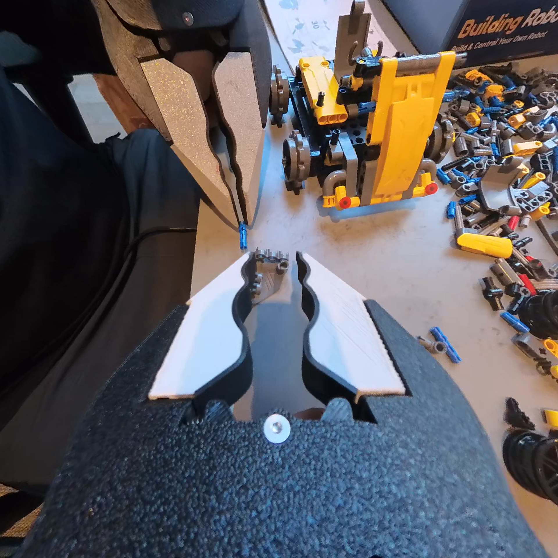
[request] distance from camera to the spot at 438,523 in centimetres? No need to be exact.
[reply] 4
[request] How far does the spot at 520,33 lie from the point of view of this shot in centimetres? No need to be exact.
[reply] 24
[request] Estimate the distance from the camera to the spot at 65,312. Report lengths in centimetres. No need to be exact.
[reply] 22
[request] Give me the range from the camera to the spot at 390,124. Report lengths in centimetres. No need to be exact.
[reply] 13
[request] How far away does the spot at 150,274 sit from the point where this was shot in centimetres? No need to be exact.
[reply] 26
[request] Under 7.3 centimetres from the camera, the spot at 267,271?
[reply] no
